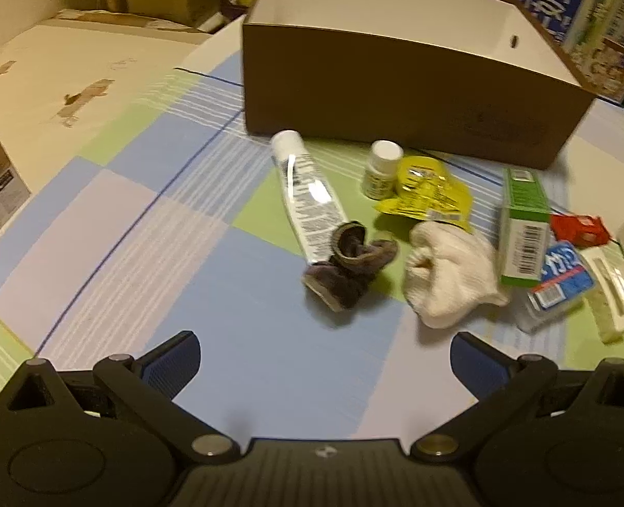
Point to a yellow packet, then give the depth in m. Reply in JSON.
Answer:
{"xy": [431, 190], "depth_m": 0.310}

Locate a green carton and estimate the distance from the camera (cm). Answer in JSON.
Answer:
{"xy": [523, 229], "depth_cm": 21.7}

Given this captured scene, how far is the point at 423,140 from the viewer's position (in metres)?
0.358

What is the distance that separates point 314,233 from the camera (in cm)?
29.3

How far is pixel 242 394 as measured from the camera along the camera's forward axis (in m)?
0.230

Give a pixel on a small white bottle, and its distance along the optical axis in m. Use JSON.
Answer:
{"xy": [382, 167], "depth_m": 0.301}

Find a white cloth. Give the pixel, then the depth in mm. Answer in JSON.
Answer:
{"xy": [451, 275], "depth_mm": 233}

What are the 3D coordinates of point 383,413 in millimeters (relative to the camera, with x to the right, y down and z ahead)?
(45, 104, 230)

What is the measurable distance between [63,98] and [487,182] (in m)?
1.013

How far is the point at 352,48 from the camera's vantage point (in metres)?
0.274

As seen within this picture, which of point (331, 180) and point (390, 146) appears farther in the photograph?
point (331, 180)

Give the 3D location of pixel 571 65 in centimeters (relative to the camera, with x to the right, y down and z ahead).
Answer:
(28.2, -20.4, 31.1)

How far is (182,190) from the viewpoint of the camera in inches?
12.46

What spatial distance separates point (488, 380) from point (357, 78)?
0.272 meters

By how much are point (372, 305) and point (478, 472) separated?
0.222 metres

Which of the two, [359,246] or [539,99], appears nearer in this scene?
[359,246]

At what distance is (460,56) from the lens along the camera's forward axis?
270 mm

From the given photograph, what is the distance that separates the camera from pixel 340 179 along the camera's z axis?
34.2cm

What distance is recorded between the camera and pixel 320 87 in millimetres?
311

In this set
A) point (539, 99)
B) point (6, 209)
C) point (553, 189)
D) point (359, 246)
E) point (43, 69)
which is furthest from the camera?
point (43, 69)

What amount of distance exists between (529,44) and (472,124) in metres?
0.203

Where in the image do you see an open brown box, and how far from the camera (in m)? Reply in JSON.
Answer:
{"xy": [387, 85], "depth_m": 0.305}

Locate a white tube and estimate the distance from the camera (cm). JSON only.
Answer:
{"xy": [307, 196], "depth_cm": 30.6}
